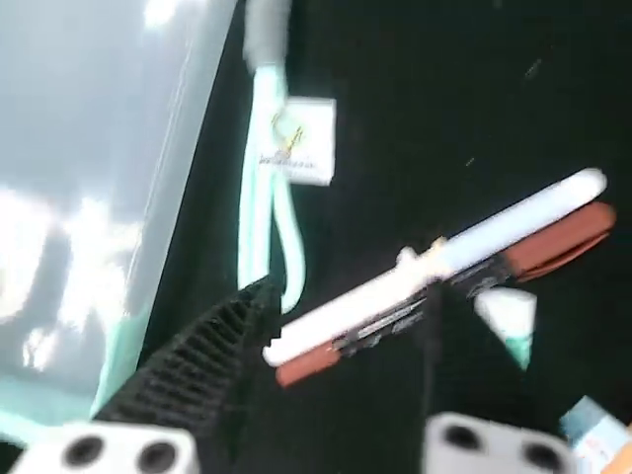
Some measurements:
Any idea how far the surface at column 218, row 110 is from the surface at column 40, row 185? (in cm) Digits only. Answer: 8
the depth at the surface at column 434, row 271? (in cm) Digits only. Answer: 17
The surface at column 31, row 123 is how far from the camera? (in cm) Digits only. Answer: 18
Camera-to-surface at column 271, row 254 range? (in cm) Digits only. Answer: 18
Are the camera and the surface at column 218, row 110 separated by more than 8 cm? Answer: Yes.
